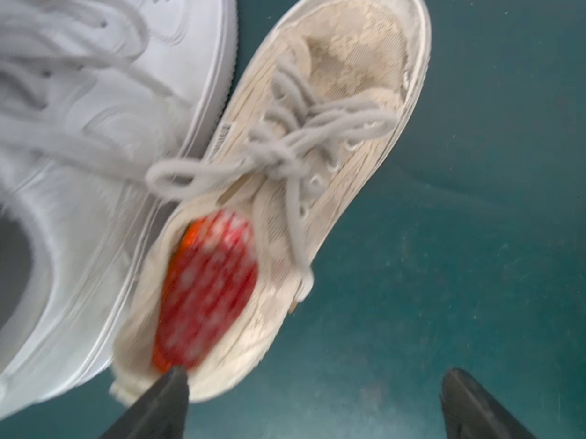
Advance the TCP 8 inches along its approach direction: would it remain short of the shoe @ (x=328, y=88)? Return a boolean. false
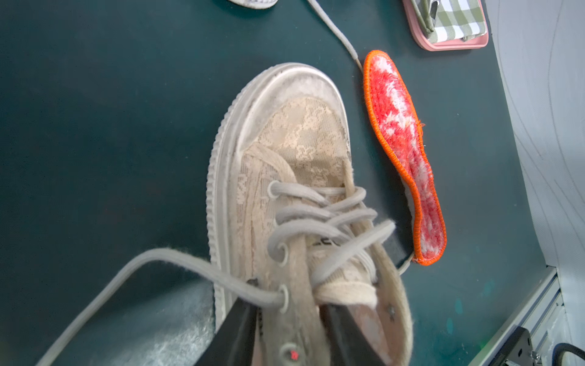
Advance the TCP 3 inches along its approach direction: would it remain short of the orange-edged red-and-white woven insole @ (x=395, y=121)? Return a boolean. true
